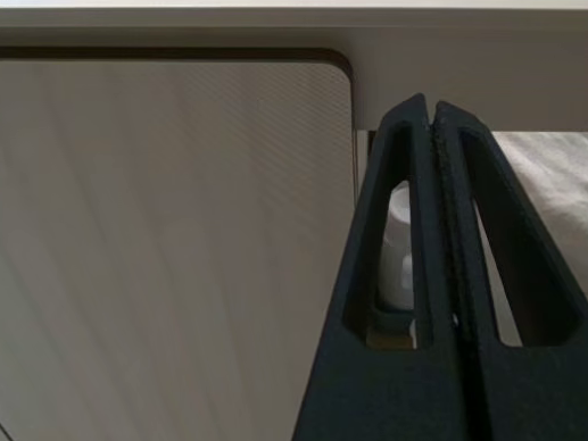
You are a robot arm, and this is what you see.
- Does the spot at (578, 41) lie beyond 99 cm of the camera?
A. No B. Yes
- A. No
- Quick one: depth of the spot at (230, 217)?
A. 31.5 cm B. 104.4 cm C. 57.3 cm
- C. 57.3 cm
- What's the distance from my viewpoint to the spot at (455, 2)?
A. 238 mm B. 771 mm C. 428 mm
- C. 428 mm
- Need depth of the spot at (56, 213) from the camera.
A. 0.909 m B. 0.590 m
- B. 0.590 m
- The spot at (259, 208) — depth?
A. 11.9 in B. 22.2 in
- B. 22.2 in
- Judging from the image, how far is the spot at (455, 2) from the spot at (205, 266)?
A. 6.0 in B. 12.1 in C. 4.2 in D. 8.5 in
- B. 12.1 in
